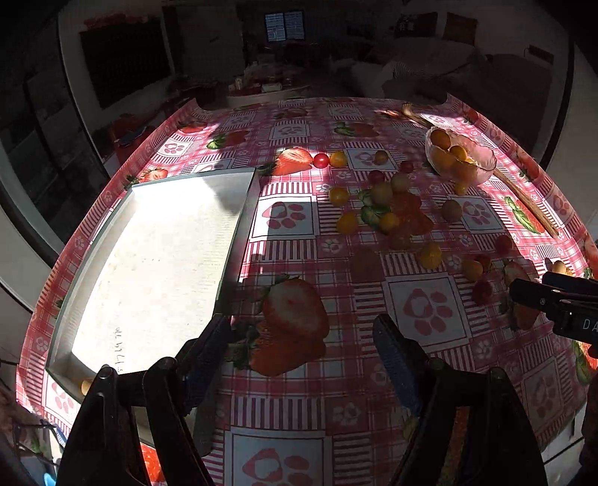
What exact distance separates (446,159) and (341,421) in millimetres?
319

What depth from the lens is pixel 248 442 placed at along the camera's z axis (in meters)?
0.12

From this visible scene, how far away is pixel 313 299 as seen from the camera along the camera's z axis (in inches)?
7.38

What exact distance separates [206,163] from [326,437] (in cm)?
40.5

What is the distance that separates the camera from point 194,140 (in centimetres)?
43.0

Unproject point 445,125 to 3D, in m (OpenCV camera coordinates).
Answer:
(0.361, -0.325, 0.427)

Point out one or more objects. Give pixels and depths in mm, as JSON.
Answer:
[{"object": "white rectangular tray", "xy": [157, 261], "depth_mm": 218}]

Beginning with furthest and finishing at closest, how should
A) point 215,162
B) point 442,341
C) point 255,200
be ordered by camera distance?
point 215,162 > point 255,200 > point 442,341

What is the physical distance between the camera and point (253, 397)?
0.14 metres

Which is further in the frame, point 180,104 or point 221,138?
point 180,104

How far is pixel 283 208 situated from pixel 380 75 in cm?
167.5

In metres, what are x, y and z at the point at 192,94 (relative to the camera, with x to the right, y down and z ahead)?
(-1.589, -2.354, 2.475)

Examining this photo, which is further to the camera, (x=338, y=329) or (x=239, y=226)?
(x=239, y=226)

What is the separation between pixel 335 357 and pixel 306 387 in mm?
31

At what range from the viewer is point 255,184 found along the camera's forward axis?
25.3 centimetres

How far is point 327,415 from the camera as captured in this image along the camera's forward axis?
0.427ft

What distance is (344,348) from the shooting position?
0.527 feet

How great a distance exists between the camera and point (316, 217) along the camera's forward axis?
0.25m
